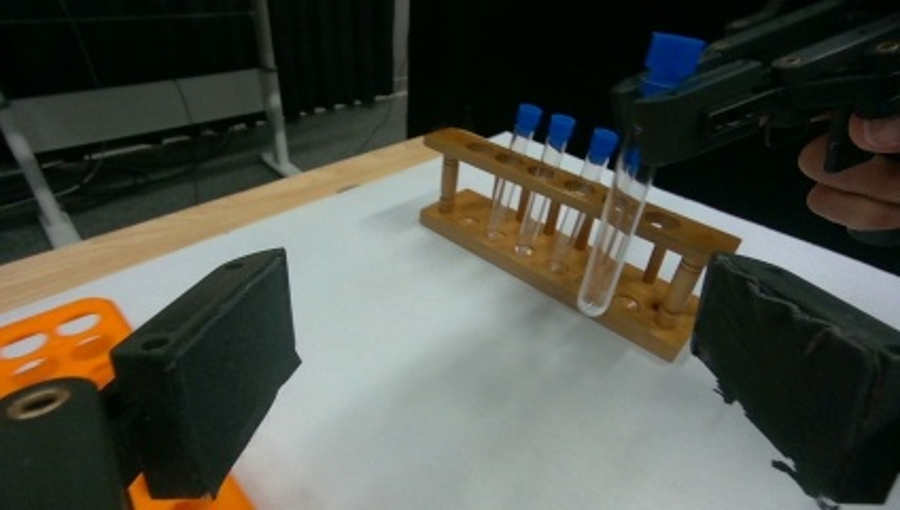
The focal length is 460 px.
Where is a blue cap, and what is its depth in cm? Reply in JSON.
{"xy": [676, 49], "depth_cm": 14.9}
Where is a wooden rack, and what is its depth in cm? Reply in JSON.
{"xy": [650, 313], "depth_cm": 32.8}
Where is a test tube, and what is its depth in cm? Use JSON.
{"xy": [529, 113], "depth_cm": 33.1}
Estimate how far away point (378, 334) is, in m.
0.31
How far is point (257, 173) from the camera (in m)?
1.84
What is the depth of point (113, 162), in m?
1.81
